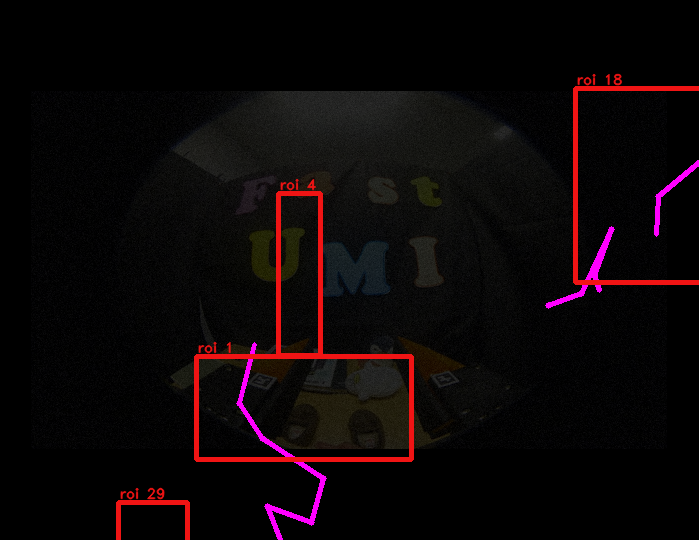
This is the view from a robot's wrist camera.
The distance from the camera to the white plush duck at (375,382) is 409 mm.
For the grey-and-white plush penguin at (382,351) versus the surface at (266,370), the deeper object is the grey-and-white plush penguin at (382,351).
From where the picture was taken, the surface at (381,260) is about 809 mm away.
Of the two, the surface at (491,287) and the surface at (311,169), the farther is the surface at (311,169).
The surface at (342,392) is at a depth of 432 mm.
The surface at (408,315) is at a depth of 787 mm.
